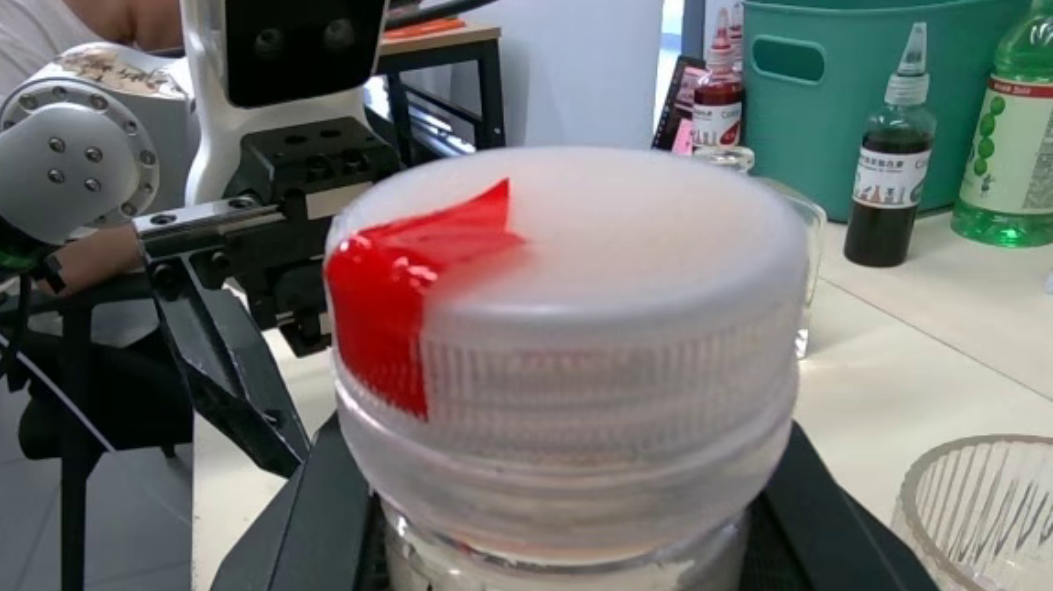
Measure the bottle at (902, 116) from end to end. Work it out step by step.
Real span ≈ 14.7 cm
Endpoints: (871, 266), (922, 23)
Apparent span = √((922 − 871)² + (266 − 23)²) = 248 px
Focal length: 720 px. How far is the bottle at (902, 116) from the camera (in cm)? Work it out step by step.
Distance = focal length × real span ÷ apparent span = 720 × 14.7 ÷ 248 = 42.7 cm
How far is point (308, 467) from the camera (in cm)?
7.1
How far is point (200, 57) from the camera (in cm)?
17.1
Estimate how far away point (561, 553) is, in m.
0.057
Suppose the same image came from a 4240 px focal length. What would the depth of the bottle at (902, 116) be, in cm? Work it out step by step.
Distance = focal length × real span ÷ apparent span = 4240 × 14.7 ÷ 248 = 251.3 cm
